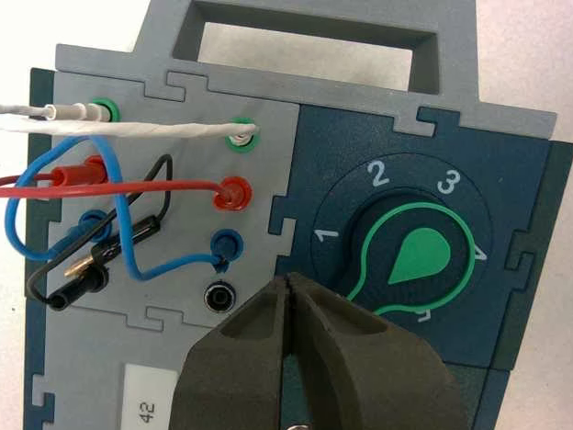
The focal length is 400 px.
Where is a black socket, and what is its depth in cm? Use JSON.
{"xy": [219, 297], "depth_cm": 17.2}
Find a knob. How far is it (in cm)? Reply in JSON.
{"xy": [413, 257], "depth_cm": 14.4}
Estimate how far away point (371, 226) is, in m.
0.144
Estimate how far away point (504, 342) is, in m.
0.171
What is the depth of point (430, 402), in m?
0.069
